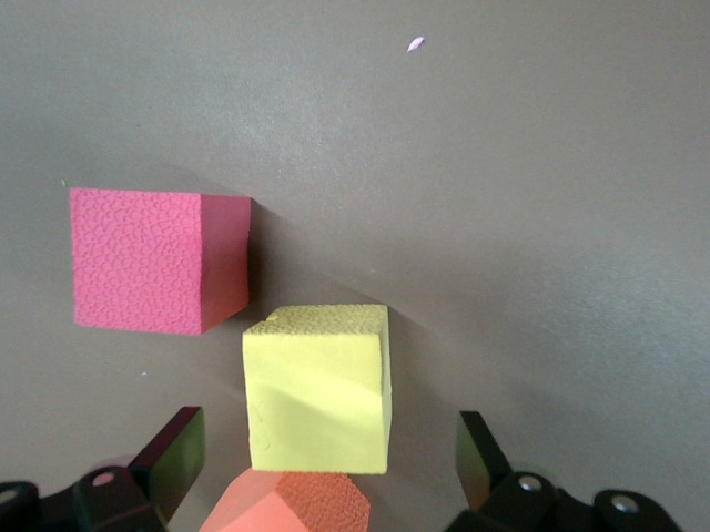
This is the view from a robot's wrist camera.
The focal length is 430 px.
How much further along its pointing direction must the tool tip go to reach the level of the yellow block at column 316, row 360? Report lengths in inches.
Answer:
0.7 in
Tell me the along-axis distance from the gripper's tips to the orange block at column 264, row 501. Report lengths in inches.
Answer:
1.0 in
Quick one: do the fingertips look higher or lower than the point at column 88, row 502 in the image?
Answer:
Higher
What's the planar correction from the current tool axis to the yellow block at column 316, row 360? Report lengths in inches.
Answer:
0.3 in left, then 0.9 in up
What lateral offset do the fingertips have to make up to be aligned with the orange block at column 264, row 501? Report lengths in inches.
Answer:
1.3 in left
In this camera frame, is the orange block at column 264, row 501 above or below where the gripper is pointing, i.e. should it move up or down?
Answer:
Down
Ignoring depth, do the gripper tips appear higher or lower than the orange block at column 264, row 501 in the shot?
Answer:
Higher
